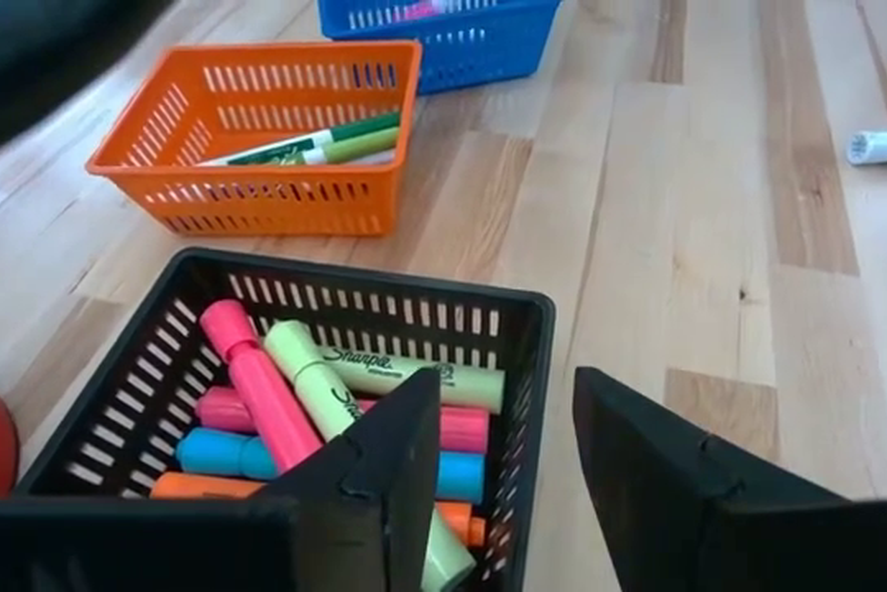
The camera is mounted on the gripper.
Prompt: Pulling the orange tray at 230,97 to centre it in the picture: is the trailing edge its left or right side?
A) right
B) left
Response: B)

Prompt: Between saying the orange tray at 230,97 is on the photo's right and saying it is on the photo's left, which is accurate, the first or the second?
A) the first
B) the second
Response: B)

